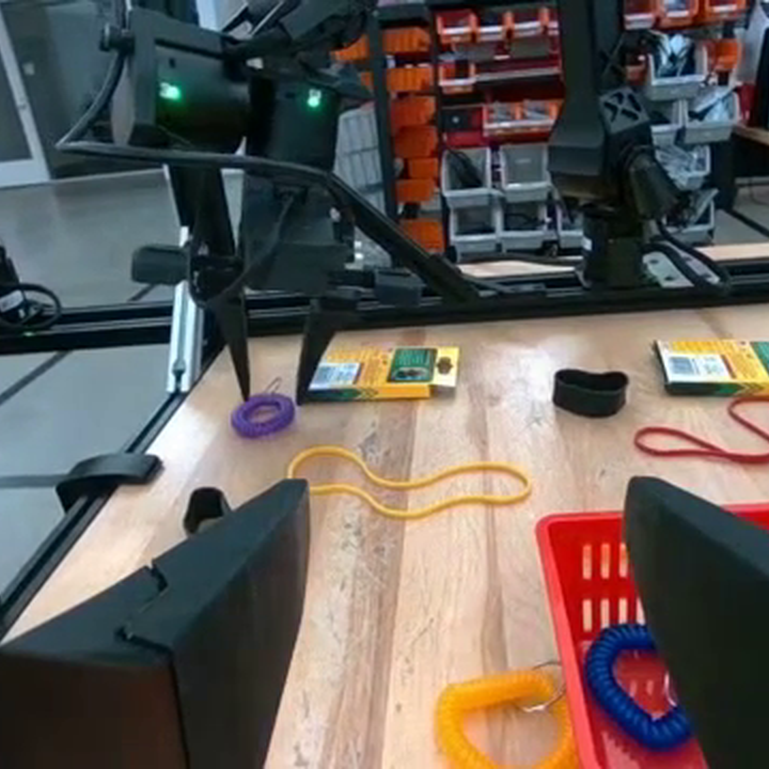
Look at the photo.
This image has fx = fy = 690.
If an object at the centre and the blue coil seen at column 663, row 733 were listed from right to left, would the blue coil seen at column 663, row 733 be listed before or after the centre object?
1: before
2: after
1

In the picture, is moving to the blue coil seen at column 663, row 733 from the centre a move towards or away from the right edge?
1: away from
2: towards
2

